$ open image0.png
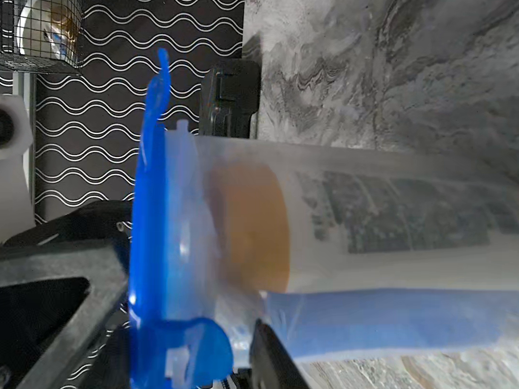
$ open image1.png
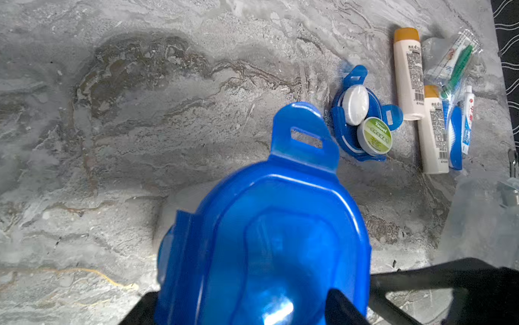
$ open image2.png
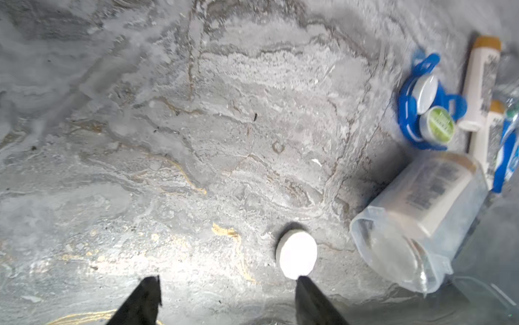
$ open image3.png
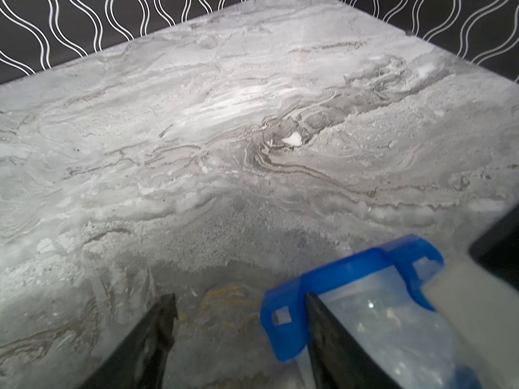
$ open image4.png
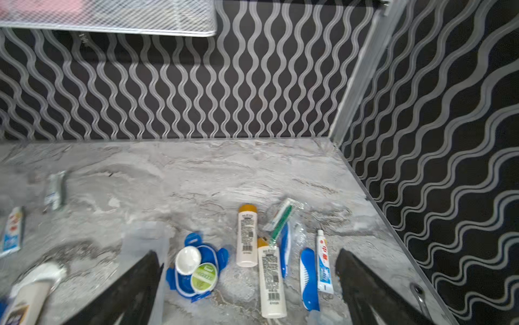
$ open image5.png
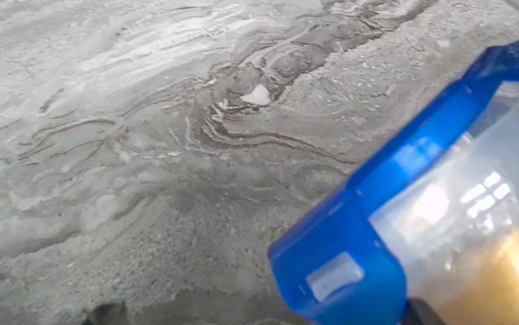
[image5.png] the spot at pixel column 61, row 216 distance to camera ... 25.9 cm
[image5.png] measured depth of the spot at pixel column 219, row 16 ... 36.8 cm
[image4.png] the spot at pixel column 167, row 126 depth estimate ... 62.3 cm
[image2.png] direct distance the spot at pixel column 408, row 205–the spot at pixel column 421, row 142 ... 12.6 cm
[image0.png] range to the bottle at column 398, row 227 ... 11.1 cm
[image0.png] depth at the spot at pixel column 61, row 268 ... 11.1 cm
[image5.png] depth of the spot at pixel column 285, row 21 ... 37.3 cm
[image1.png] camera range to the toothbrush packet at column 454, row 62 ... 38.1 cm
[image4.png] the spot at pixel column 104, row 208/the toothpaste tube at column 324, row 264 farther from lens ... The spot at pixel column 104, row 208
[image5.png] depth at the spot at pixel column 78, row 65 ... 32.2 cm
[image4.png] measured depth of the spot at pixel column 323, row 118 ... 67.2 cm
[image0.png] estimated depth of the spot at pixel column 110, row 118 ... 55.7 cm
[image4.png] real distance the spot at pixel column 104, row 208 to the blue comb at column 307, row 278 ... 47.1 cm
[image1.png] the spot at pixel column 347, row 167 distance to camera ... 30.4 cm
